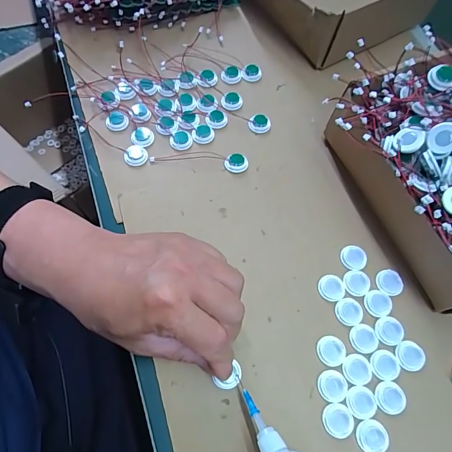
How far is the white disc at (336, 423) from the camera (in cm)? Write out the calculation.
Endpoints: (338, 403), (338, 439)
Actual size: about 2.7 cm
Size in pixels = 439 - 403 = 36 px
Focal length: about 350 px
Distance from the camera = focal length * actual size / size in pixels = 350 * 2.7 / 36 = 26.3 cm
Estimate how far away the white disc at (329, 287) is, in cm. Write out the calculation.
Endpoints: (331, 274), (331, 302)
Actual size: about 2.5 cm
Size in pixels = 302 - 274 = 28 px
Distance from the camera = focal length * actual size / size in pixels = 350 * 2.5 / 28 = 31.2 cm
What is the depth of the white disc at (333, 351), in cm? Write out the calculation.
Endpoints: (330, 335), (330, 367)
Actual size: about 2.6 cm
Size in pixels = 367 - 335 = 32 px
Distance from the camera = focal length * actual size / size in pixels = 350 * 2.6 / 32 = 28.4 cm
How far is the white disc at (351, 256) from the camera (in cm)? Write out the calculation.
Endpoints: (339, 258), (367, 258)
Actual size: about 2.5 cm
Size in pixels = 367 - 339 = 28 px
Distance from the camera = focal length * actual size / size in pixels = 350 * 2.5 / 28 = 31.2 cm
